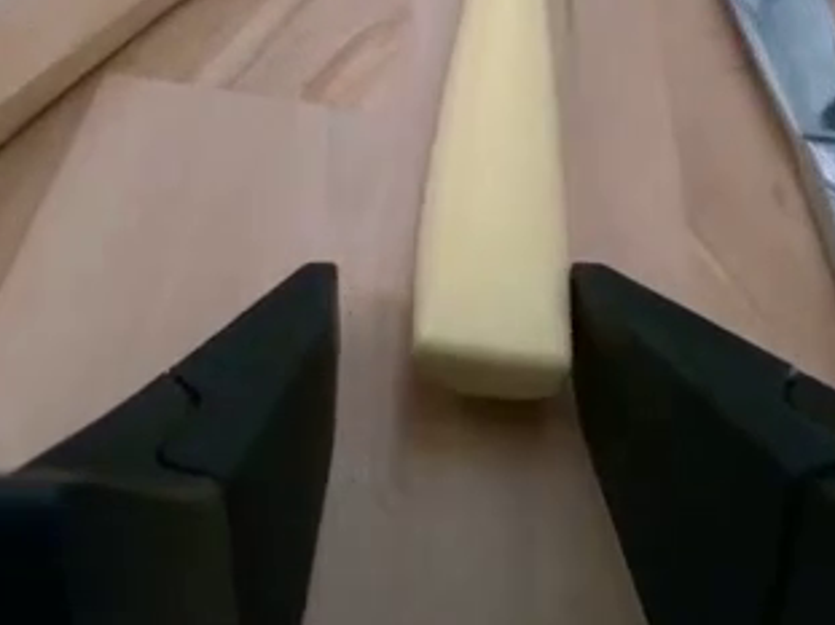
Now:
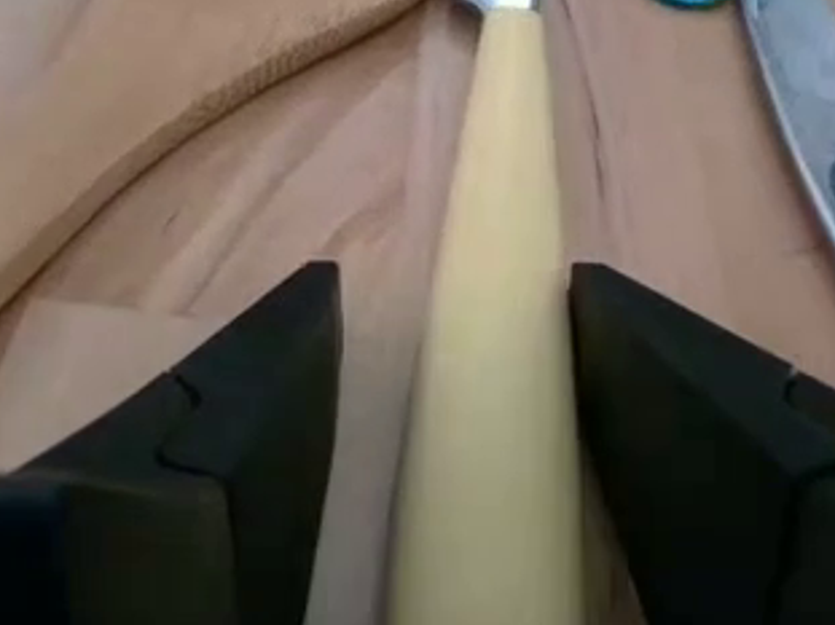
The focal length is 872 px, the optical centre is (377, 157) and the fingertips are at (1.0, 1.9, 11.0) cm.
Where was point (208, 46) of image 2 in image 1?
out of view
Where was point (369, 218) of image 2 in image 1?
[381, 29]
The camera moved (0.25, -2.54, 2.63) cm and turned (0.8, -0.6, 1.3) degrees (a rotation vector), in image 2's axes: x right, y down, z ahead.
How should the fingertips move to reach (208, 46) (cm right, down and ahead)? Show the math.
Same point in image 1: out of view, so can't triangulate
Depth by eye ≈ 12.7 cm
Right of the camera = (x - centre x) * depth / focal length = (208 - 377) * 12.7 / 872 = -2.5 cm
Down from the camera = (y - centre y) * depth / focal length = (46 - 157) * 12.7 / 872 = -1.6 cm
Offset = (right, down, depth) - fingertips = (-2.5, -1.6, 12.7) - (1.0, 1.9, 11.0) = (-3.5, -3.5, 1.7) cm
Between the fingers? no
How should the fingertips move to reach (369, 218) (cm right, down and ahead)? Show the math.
Same point in image 1: (381, 29)
Lens distortion: small
Corrected for the turn = (381, 29) rotated by (-0.8, 0.6, -1.3) degrees = (387, 41)
Disparity in y = 41 - 218 = -177 px
Pixels from centre = 41 - 157 = -116 px
Depth = (focal length * move down - pixels from centre * move ahead) / disparity = (872 * (-2.54) - (-116) * 2.63) / (-177) = (-2214.88 - (-305.08)) / (-177) = -1909.8 / (-177) = 10.8 cm
Right of the camera = (x - centre x) * depth / focal length = (369 - 377) * 10.8 / 872 = -0.1 cm
Down from the camera = (y - centre y) * depth / focal length = (218 - 157) * 10.8 / 872 = 0.8 cm
Offset = (right, down, depth) - fingertips = (-0.1, 0.8, 10.8) - (1.0, 1.9, 11.0) = (-1.1, -1.1, -0.2) cm
Between the fingers? maybe
